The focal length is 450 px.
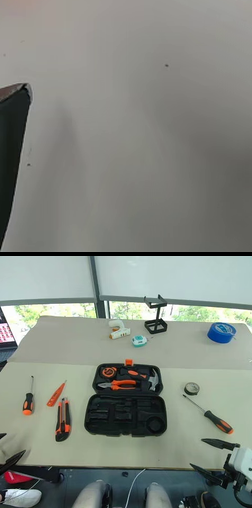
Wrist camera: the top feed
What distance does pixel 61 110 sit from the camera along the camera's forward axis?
5.02 inches

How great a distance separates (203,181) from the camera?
10.9 centimetres

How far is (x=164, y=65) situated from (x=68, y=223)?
1.94 inches

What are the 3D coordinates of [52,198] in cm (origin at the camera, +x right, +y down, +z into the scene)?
(-1.9, 1.8, 11.7)

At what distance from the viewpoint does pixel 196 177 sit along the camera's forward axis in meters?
0.11

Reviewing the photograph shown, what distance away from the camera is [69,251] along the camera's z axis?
0.11 metres

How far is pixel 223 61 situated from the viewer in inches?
4.76

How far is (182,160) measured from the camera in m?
0.11

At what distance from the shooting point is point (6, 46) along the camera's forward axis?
147 mm

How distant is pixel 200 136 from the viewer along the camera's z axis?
114 millimetres

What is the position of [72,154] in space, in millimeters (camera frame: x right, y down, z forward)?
(-14, 7, 120)

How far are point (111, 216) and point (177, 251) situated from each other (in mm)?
18

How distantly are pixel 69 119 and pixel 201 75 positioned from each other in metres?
0.04

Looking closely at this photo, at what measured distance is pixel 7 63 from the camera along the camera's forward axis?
5.63 inches

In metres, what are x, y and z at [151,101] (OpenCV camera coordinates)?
(0.007, -0.007, 0.121)
